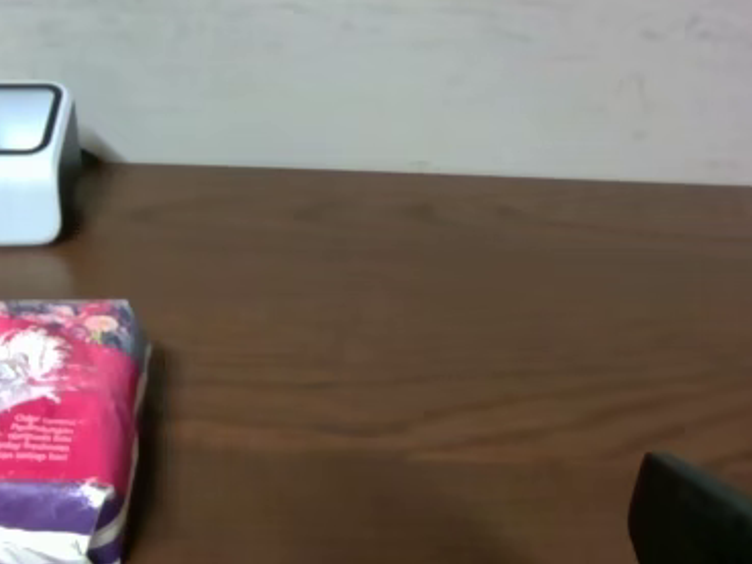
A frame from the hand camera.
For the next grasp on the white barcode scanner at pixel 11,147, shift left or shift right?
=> left
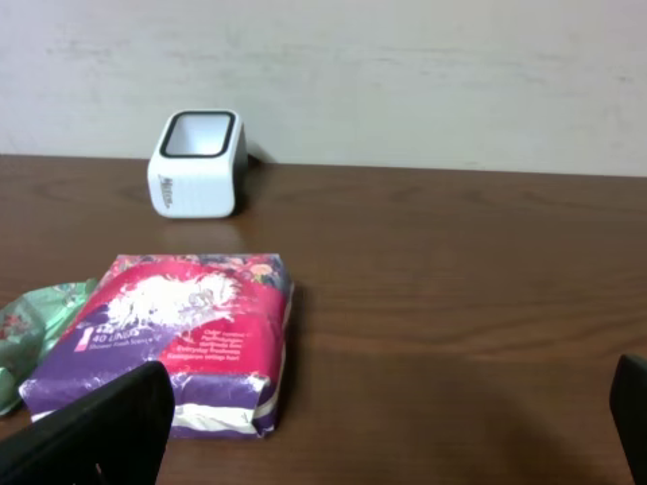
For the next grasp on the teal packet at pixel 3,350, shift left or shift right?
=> left
